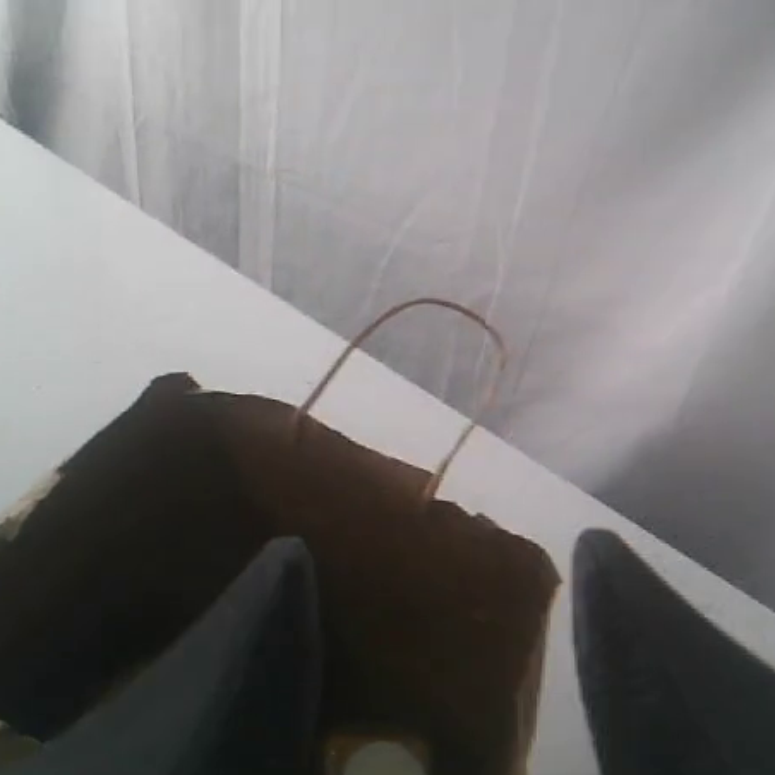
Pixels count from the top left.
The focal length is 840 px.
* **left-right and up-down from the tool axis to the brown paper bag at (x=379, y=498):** left 0.020 m, then down 0.101 m
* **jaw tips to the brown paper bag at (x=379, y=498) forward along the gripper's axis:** 0.217 m
